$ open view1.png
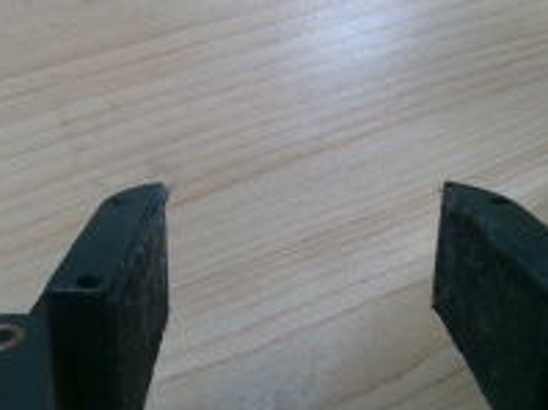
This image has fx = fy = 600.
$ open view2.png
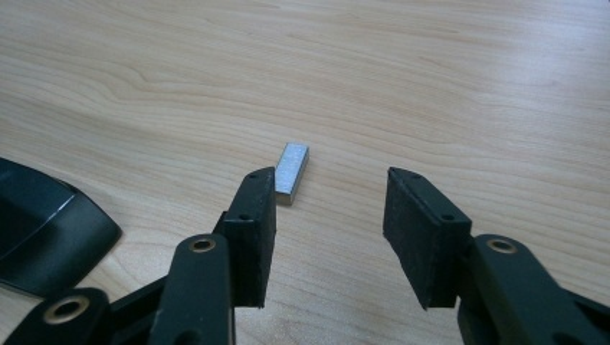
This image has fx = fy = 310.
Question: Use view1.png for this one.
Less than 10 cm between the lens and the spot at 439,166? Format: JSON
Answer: {"answer": false}

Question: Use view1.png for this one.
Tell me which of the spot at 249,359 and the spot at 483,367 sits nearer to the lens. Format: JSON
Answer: {"answer": "spot at 483,367"}

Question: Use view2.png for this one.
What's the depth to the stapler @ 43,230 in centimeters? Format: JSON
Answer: {"answer_cm": 13.8}

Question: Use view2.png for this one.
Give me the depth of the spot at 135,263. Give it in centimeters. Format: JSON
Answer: {"answer_cm": 14.1}

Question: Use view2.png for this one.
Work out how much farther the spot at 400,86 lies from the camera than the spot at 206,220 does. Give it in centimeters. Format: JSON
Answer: {"answer_cm": 7.1}

